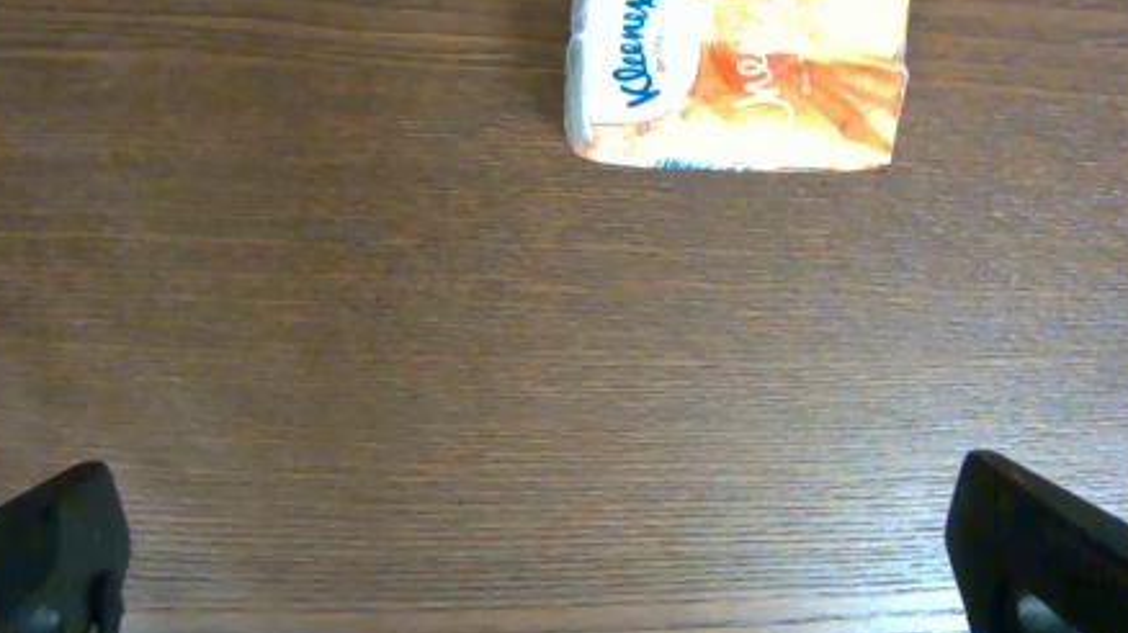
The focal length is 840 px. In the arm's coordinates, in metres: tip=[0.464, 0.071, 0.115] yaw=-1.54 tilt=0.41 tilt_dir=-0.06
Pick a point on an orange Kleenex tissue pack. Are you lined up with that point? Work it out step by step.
Orange Kleenex tissue pack: pixel (737, 45)
Where the gripper would land: (520, 316)
Offset right in the picture ≈ 0.048 m
Offset up in the picture ≈ 0.066 m
Picture right, in the arm's axes = (cos(yaw), sin(yaw)) = (cos(-1.54), sin(-1.54)) = (0.031, -1.000)
Picture up, in the arm's axes = (-sin(yaw), cos(yaw)) = (1.000, 0.031)
Move = offset right × picture right + offset up × picture up = 0.048 × (0.031, -1.000) + 0.066 × (1.000, 0.031) = (0.067, -0.046) m
Goal = tip + move = (0.464, 0.071) + (0.067, -0.046) = (0.531, 0.025) m
Length of the move = √(0.067² + (-0.046)²) = 0.081 m
Lined up (within 0.02 m)? 0.081 ≥ 0.02, so no
